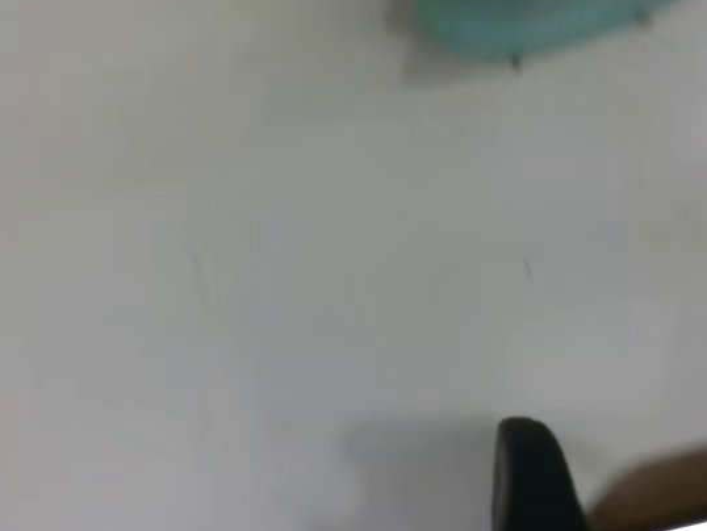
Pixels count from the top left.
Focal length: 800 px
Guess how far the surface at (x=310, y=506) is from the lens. It's about 48.7 centimetres away.
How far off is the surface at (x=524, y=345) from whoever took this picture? I'd estimate 48.5 centimetres.
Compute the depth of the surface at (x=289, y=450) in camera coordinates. Its depth is about 49.4 centimetres.
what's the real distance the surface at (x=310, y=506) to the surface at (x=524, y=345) Close to 16.3 centimetres.
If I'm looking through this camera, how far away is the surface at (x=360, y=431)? Depth: 49.0 centimetres.
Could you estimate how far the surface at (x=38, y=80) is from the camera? Maybe 56.0 centimetres.
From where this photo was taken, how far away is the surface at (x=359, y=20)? Roughly 53.8 centimetres from the viewpoint.
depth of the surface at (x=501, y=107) The surface at (x=501, y=107) sits about 51.4 centimetres away.
